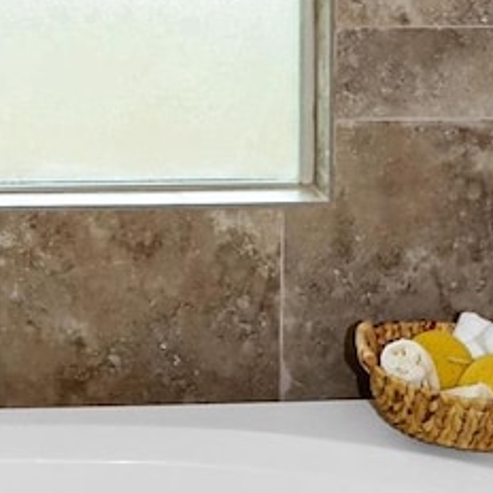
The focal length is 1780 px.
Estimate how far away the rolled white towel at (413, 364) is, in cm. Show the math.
Edge pixels: (379, 357), (440, 385)
Physical size ≈ 10.1 cm
Size in the image = √((440 - 379)² + (385 - 357)²) = 67 px
Depth = focal length · physical size / size in the image = 1780 · 10.1 / 67 = 268.3 cm
